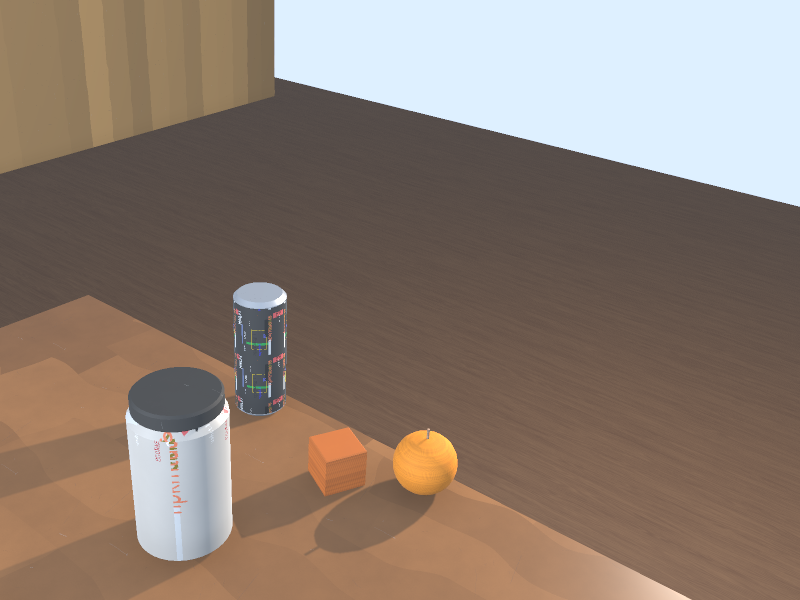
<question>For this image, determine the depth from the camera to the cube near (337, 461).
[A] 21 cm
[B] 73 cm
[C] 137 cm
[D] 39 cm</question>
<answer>B</answer>
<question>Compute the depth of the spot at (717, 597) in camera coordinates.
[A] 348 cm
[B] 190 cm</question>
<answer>B</answer>
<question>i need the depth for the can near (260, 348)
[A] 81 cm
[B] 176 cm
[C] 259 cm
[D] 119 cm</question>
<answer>A</answer>
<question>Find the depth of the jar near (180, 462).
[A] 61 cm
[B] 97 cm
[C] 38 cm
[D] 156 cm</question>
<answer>A</answer>
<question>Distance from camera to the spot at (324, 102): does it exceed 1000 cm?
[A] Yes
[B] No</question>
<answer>B</answer>
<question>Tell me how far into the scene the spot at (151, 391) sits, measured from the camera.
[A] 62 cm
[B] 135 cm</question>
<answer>A</answer>
